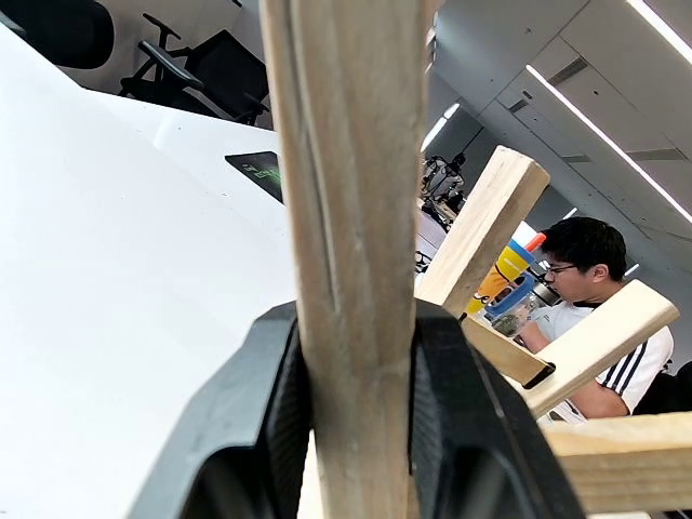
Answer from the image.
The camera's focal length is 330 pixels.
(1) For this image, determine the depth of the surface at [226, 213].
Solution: around 43.7 centimeters
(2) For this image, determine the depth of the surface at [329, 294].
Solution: around 6.3 centimeters
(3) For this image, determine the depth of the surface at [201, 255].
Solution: around 33.5 centimeters
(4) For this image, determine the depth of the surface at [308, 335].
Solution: around 6.6 centimeters
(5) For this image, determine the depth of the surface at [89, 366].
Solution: around 19.1 centimeters
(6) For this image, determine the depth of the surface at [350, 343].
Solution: around 6.6 centimeters
